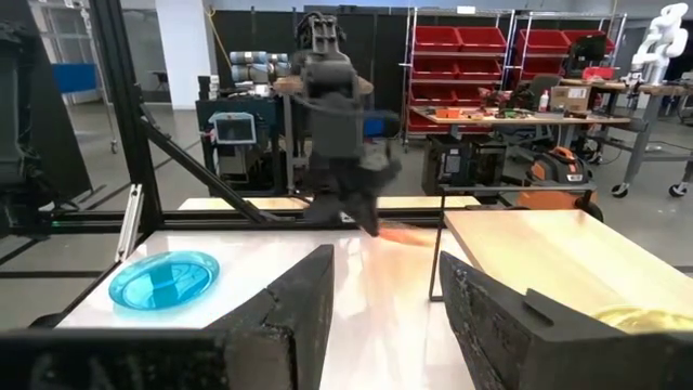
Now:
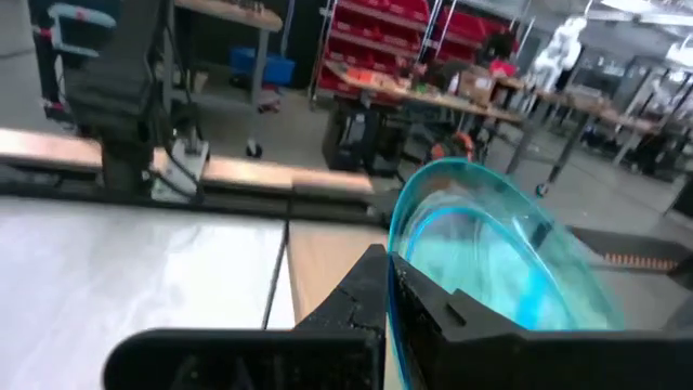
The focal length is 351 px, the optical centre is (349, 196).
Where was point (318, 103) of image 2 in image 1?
[412, 145]
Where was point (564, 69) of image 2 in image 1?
[672, 58]
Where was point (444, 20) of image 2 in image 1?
[522, 41]
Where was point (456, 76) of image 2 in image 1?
[545, 93]
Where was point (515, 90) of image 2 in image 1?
[618, 91]
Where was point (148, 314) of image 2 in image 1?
[365, 278]
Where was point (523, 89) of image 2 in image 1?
[625, 89]
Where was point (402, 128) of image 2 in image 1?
[497, 153]
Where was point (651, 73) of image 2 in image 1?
out of view
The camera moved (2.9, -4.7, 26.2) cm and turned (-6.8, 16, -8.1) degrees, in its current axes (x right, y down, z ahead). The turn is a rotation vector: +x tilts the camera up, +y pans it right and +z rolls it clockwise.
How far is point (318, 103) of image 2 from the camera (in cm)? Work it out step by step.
In image 1: (412, 145)
Lens distortion: small
Without the rotation = (412, 145) rotated by (6.8, -16, 8.1) degrees = (323, 105)
Shift in x = 323 − 318 = 5 px, too small to triangulate
Estimated depth ≈ 406.8 cm
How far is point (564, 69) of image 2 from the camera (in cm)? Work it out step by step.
In image 1: (672, 58)
Lens distortion: small
Without the rotation = (672, 58) rotated by (6.8, -16, 8.1) degrees = (549, 74)
Shift in x = 549 − 564 = -15 px
Pixels from centre = 549 − 349 = 200 px
Depth = (focal length × move right − pixels from centre × move ahead) / shift = (351 × 2.9 − 200 × 26.2) / (-15) = (1017.9 − 5240) / (-15) = -4222.1 / (-15) = 281.5 cm
